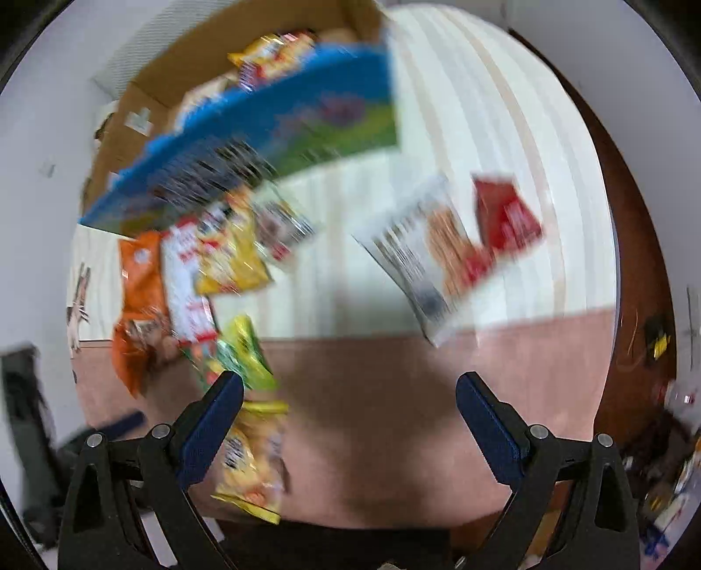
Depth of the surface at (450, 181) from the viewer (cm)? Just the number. 21.0
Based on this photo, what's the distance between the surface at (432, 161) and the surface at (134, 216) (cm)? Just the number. 29.7
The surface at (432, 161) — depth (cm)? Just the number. 21.5
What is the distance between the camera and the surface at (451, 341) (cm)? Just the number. 22.1
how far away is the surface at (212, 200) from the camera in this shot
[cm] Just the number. 22.8
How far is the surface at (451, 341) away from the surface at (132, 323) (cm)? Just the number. 35.7
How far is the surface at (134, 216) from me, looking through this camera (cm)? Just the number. 20.3
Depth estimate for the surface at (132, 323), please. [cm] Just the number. 25.3
